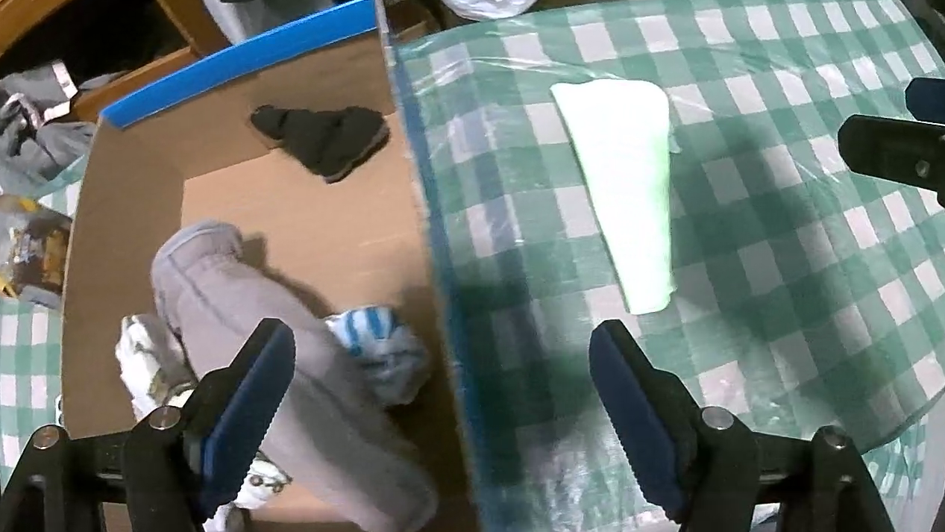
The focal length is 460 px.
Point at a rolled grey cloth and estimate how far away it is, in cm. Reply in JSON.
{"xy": [328, 389], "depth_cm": 18.8}
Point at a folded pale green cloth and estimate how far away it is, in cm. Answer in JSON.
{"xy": [626, 191], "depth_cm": 27.5}
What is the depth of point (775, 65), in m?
0.310
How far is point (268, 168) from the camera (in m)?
0.341
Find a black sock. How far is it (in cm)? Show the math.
Position in the image: (324, 135)
Opposite edges: (319, 110), (319, 176)
Span in pixels = 176 - 110 = 66 px
Actual span ≈ 4.6 cm
Depth = focal length * actual span / span in pixels = 460 * 4.6 / 66 = 32.1 cm
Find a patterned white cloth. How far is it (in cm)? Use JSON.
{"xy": [148, 362], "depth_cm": 20.2}
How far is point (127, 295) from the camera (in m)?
0.256
